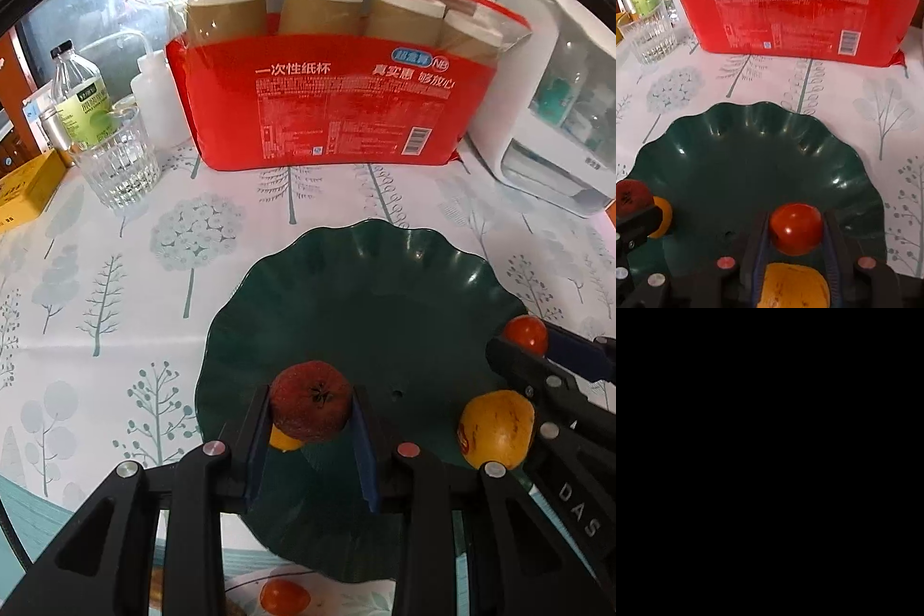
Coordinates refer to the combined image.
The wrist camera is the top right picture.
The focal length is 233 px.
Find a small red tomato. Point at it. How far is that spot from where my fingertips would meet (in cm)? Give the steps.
Where the fingertips would meet: pixel (796, 221), depth ≈ 12.9 cm
Small red tomato: pixel (796, 229), depth ≈ 10.3 cm
Ahead = object depth − fingertip depth = 10.3 − 12.9 = -2.6 cm
Right of the fingertips ≈ 0.0 cm
Down from the fingertips ≈ -0.4 cm
Distance = √(ahead² + right² + down²) = √((-2.6)² + 0.0² + (-0.4)²) = 2.6 cm
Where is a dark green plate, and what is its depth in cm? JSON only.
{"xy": [725, 142], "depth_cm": 21.5}
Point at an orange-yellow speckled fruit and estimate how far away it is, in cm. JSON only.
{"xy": [792, 301], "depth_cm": 11.7}
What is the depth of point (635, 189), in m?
0.124
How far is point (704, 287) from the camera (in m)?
0.061
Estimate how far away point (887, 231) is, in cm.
18.7
